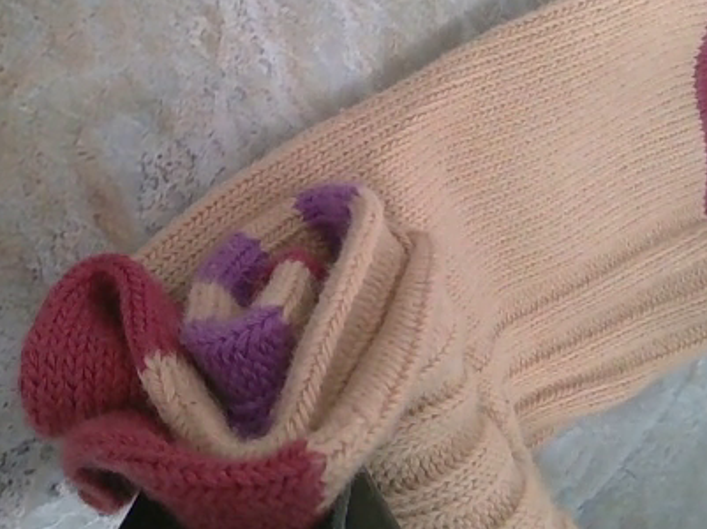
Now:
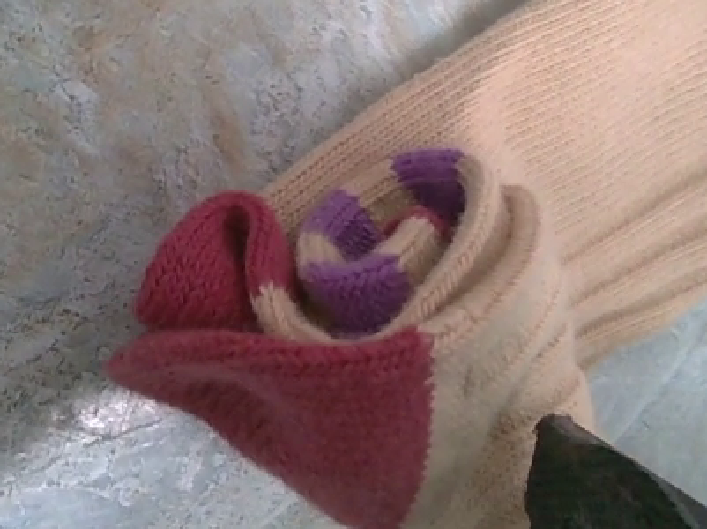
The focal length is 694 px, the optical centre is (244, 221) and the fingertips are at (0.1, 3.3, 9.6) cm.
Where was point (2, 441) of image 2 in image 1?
out of view
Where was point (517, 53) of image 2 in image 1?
[461, 89]
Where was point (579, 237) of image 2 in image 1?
[531, 293]
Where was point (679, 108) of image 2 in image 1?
[650, 158]
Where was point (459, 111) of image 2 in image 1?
[386, 151]
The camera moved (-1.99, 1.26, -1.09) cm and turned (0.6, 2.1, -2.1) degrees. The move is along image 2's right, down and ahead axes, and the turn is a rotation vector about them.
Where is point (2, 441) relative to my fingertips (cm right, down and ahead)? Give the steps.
In image 1: out of view, so can't triangulate
Depth by eye ≈ 10.2 cm
Right of the camera = (x − centre x) × depth / focal length = (2 − 244) × 10.2 / 694 = -3.6 cm
Down from the camera = (y − centre y) × depth / focal length = (441 − 221) × 10.2 / 694 = 3.2 cm
Offset = (right, down, depth) − fingertips = (-3.6, 3.2, 10.2) − (0.1, 3.3, 9.6) = (-3.7, -0.1, 0.6) cm
Is that point where the fingertips would close? maybe
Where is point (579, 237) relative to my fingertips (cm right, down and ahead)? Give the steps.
In image 1: (531, 293)
Lens distortion: small
Corrected for the turn = (531, 293) rotated by (-0.6, -2.1, 2.1) degrees = (499, 309)
Parallax in x = 499 − 579 = -80 px
Pixels from centre = 499 − 244 = 255 px
Depth = (focal length × move right − pixels from centre × move ahead) / parallax = (694 × (-1.99) − 255 × (-1.09)) / (-80) = (-1381.06 − (-277.95)) / (-80) = -1103.11 / (-80) = 13.8 cm
Right of the camera = (x − centre x) × depth / focal length = (579 − 244) × 13.8 / 694 = 6.7 cm
Down from the camera = (y − centre y) × depth / focal length = (237 − 221) × 13.8 / 694 = 0.3 cm
Offset = (right, down, depth) − fingertips = (6.7, 0.3, 13.8) − (0.1, 3.3, 9.6) = (6.6, -3.0, 4.2) cm
Is that point where the fingertips would close? no
